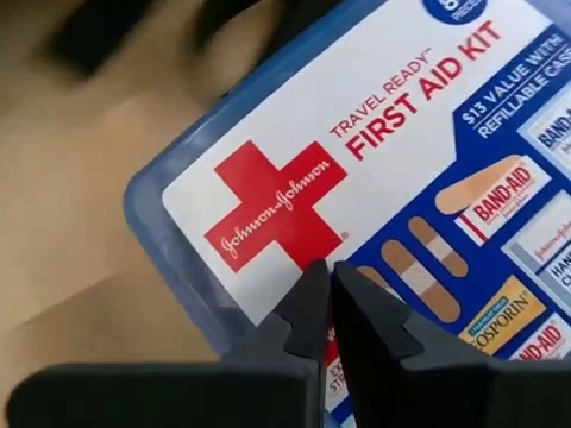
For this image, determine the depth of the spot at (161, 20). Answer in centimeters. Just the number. 14.0
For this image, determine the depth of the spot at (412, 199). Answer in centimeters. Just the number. 10.9
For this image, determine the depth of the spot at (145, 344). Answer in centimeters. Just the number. 12.6
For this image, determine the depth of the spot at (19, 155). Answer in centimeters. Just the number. 13.5
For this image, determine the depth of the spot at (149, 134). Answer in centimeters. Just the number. 13.6
